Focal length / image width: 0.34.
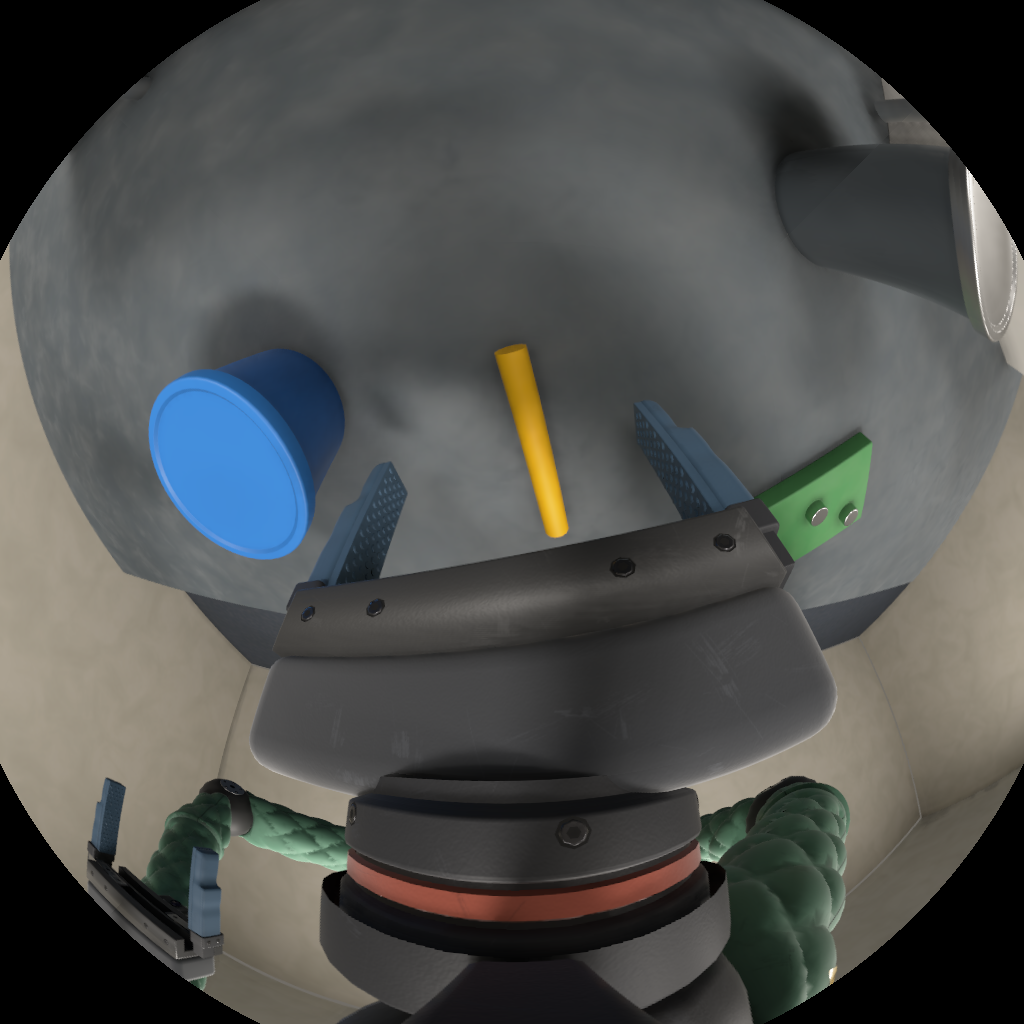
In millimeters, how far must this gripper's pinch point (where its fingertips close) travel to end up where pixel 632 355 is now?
83

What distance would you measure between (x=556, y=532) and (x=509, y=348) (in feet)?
0.381

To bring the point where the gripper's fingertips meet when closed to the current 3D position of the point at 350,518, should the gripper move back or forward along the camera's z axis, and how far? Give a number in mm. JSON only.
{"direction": "back", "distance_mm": 29}

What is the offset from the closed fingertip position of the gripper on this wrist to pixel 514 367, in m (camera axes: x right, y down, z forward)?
(0.001, -0.039, 0.000)

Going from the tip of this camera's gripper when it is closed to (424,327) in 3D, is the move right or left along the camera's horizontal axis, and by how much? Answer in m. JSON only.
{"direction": "left", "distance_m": 0.043}

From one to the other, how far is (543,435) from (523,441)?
1.1 centimetres

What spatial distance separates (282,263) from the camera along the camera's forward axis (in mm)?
116

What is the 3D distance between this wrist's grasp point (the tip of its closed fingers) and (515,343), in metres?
0.056

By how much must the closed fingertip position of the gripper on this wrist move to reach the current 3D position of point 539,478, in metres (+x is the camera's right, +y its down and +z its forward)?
(0.015, 0.009, 0.041)

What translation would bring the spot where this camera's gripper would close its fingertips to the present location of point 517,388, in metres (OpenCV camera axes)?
(0.002, -0.031, 0.007)

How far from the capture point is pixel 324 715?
48 mm

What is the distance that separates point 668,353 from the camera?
15.7cm

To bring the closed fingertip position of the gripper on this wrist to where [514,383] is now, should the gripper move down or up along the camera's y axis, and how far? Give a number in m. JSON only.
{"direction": "up", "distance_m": 0.033}

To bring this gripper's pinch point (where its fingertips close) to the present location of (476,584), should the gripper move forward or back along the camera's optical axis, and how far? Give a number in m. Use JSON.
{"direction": "back", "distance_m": 0.085}

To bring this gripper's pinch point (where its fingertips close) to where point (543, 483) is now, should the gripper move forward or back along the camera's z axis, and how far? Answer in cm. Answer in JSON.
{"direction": "forward", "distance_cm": 4.3}

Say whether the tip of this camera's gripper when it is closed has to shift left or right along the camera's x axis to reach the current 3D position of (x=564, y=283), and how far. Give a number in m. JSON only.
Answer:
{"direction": "right", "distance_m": 0.025}

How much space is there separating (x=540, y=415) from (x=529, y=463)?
0.095ft

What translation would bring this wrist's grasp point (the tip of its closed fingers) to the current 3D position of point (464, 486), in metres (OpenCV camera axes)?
(-0.030, 0.012, 0.062)

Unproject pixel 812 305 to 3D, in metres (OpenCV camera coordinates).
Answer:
(0.183, -0.126, 0.125)

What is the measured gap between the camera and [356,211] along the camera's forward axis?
106 mm
